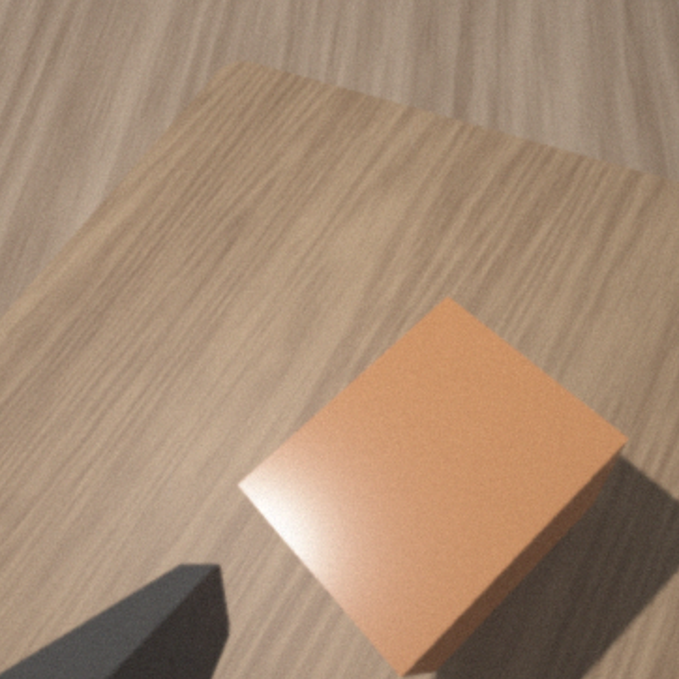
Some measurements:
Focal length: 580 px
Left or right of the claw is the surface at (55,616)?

left

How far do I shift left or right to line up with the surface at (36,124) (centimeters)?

left by 21.8 centimeters

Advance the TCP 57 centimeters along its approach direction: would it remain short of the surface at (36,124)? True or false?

false

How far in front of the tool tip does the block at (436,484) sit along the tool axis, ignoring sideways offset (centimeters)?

about 2.6 centimeters

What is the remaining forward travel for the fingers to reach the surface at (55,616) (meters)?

about 0.070 meters

